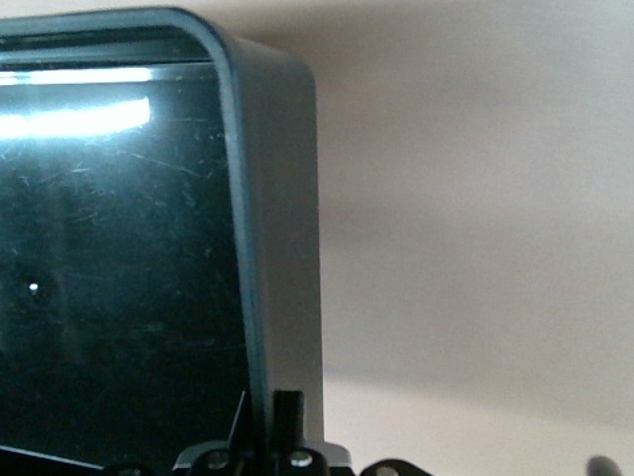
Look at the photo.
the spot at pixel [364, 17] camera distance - 0.27 m
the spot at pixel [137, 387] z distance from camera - 0.28 m
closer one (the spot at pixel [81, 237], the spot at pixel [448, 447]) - The spot at pixel [81, 237]
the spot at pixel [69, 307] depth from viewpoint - 0.27 m
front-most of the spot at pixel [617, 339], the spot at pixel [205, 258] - The spot at pixel [205, 258]
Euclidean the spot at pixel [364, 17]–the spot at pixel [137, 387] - 0.23 m
